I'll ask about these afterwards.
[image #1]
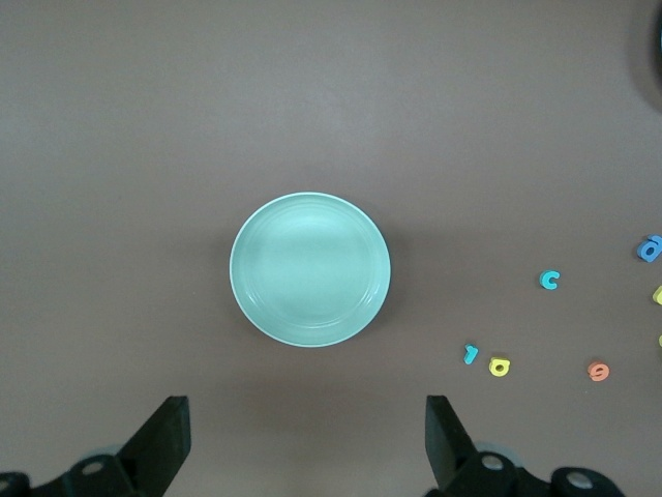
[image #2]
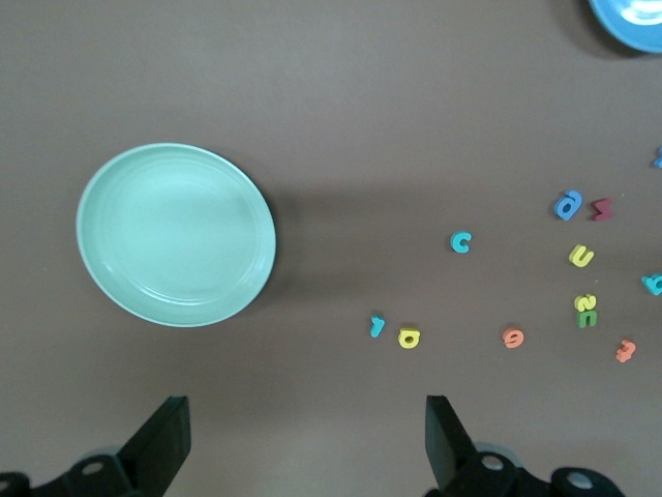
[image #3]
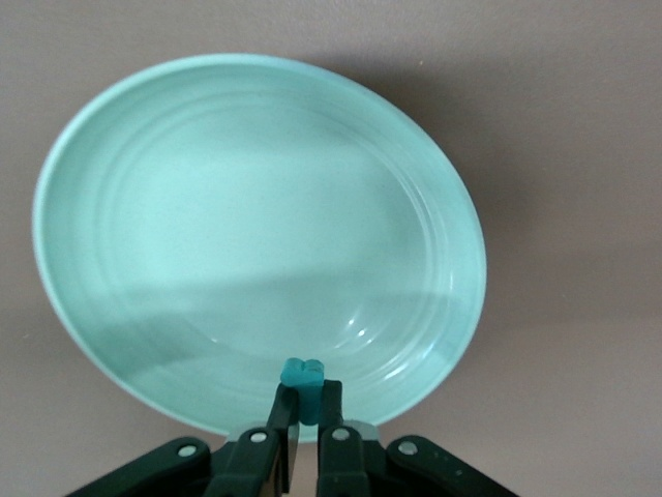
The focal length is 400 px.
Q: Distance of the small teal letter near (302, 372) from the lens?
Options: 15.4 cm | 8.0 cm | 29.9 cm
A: 15.4 cm
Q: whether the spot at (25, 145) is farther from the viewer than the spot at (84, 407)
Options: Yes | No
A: No
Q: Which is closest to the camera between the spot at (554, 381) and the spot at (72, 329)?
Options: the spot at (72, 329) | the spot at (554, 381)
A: the spot at (72, 329)
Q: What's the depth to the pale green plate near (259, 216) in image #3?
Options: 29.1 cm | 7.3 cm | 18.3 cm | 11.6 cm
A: 18.3 cm
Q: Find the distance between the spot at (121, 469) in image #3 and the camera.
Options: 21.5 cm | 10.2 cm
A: 10.2 cm
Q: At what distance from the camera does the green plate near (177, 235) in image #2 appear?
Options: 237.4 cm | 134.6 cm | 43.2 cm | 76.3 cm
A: 43.2 cm
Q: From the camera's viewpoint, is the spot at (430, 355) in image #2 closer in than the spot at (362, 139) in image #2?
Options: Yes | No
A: No
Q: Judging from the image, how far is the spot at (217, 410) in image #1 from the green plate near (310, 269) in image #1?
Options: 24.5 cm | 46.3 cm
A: 24.5 cm
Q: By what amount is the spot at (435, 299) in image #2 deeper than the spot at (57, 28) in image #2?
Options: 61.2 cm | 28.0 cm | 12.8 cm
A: 12.8 cm
